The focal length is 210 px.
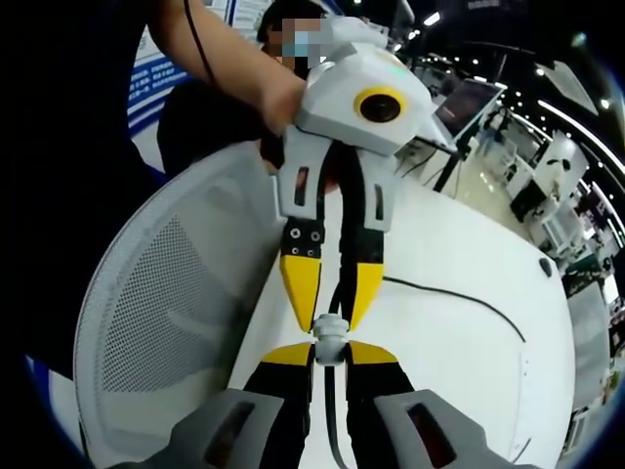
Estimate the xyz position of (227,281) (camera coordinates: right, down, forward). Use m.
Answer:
(-0.133, 0.055, 0.266)

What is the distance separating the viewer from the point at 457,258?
388 mm

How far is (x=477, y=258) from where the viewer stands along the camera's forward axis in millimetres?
402

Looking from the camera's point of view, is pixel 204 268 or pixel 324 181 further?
pixel 204 268

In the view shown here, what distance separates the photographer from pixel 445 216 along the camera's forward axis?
47.2 cm

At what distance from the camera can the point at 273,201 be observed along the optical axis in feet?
1.082

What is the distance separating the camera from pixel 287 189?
0.396 ft

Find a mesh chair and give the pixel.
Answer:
(167, 292)

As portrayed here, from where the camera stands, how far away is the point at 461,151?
500mm

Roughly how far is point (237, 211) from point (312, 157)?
185 millimetres

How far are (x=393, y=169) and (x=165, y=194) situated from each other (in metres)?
0.230

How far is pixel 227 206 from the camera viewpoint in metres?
0.255

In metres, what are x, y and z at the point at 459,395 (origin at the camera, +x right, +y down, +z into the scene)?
(0.227, 0.251, 0.211)

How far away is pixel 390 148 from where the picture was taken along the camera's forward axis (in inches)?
4.98

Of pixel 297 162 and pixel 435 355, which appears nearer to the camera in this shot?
pixel 297 162

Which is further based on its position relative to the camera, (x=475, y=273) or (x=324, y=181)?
(x=475, y=273)

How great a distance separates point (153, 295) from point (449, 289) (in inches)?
18.31

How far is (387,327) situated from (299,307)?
0.701ft
